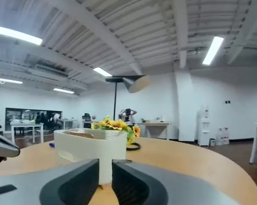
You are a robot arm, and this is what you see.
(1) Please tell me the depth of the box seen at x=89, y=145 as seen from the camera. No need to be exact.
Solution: 0.2 metres
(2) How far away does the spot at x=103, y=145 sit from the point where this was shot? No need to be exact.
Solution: 0.2 metres
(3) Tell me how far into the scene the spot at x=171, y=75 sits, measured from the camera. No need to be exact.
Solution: 4.1 metres
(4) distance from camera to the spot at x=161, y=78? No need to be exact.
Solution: 4.2 metres
